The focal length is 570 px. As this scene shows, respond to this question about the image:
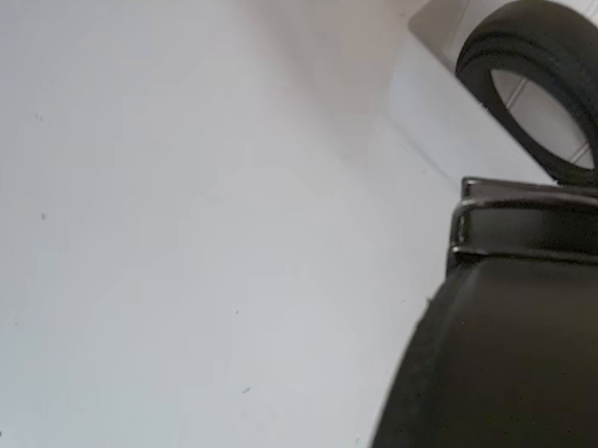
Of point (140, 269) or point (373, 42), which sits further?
point (373, 42)

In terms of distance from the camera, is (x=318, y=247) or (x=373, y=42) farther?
(x=373, y=42)

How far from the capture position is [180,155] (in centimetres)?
38.7

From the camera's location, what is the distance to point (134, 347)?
0.343m

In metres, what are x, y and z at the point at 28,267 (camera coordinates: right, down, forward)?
(-0.131, 0.024, 0.354)

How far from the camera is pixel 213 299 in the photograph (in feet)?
1.171

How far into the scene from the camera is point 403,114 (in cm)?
39.6

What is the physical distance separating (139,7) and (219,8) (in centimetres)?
4.6

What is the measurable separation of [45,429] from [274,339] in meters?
0.114

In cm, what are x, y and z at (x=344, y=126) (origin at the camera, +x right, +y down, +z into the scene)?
(3.4, -6.2, 40.8)

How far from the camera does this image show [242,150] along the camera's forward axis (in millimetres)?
393

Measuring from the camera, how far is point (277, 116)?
1.329ft

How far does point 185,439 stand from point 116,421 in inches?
1.33

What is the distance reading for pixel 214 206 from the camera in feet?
1.237

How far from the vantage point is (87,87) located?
1.298 ft

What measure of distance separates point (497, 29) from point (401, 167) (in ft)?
0.370

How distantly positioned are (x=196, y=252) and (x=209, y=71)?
0.115 metres

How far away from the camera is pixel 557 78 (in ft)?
1.007

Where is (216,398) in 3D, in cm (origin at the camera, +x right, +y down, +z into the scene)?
(-4.2, 9.0, 33.7)

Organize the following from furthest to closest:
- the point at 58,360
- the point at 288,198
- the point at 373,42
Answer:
1. the point at 373,42
2. the point at 288,198
3. the point at 58,360

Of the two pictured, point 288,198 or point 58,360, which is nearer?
point 58,360

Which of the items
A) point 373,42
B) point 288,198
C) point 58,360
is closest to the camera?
point 58,360

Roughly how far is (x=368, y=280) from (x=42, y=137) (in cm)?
19.2
